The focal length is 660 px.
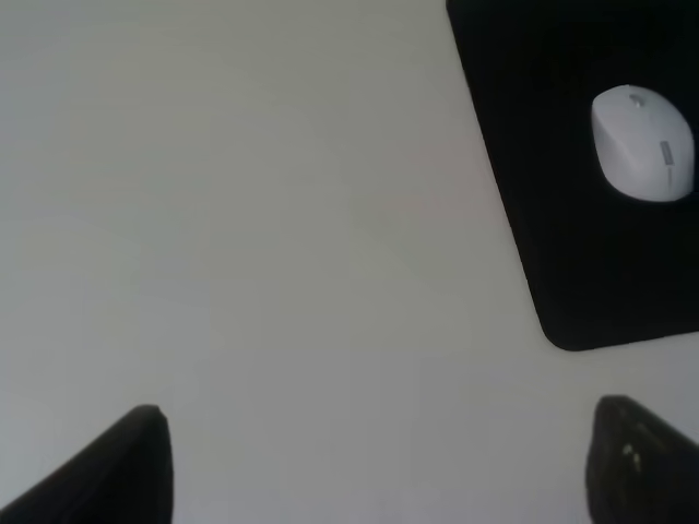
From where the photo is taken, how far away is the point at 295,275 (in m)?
0.43

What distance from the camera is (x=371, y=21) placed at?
1.740 ft

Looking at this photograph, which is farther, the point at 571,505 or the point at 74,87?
the point at 74,87

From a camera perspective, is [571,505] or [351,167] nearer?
[571,505]

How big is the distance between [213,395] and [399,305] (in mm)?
128

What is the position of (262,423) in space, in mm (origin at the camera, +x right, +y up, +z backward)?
(-50, -97, -391)

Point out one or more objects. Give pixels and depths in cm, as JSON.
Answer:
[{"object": "mouse", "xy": [644, 145], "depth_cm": 44.3}]

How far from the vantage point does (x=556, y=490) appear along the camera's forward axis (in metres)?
0.38

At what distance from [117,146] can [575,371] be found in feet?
1.13

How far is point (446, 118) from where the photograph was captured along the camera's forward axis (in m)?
0.49

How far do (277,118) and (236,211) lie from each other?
0.08 m

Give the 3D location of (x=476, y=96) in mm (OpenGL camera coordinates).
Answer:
(95, 120, -495)

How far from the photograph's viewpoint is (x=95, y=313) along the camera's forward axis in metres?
0.42

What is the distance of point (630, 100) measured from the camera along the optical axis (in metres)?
0.47

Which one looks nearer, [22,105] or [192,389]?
[192,389]

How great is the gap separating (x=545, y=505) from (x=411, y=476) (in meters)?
0.08

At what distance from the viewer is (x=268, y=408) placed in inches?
15.55

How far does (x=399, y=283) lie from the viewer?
17.09 inches
